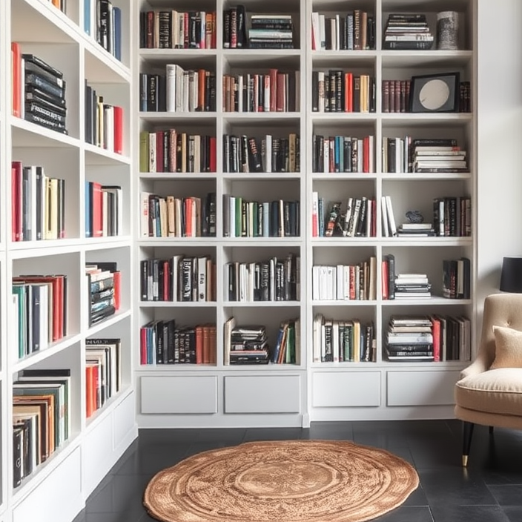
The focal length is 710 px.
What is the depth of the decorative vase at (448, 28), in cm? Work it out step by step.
Opposite edges: (447, 10), (447, 50)
Real size: about 24.3 cm
Size in the image = 50 - 10 = 40 px
Distance = focal length * real size / size in the image = 710 * 24.3 / 40 = 431.3 cm
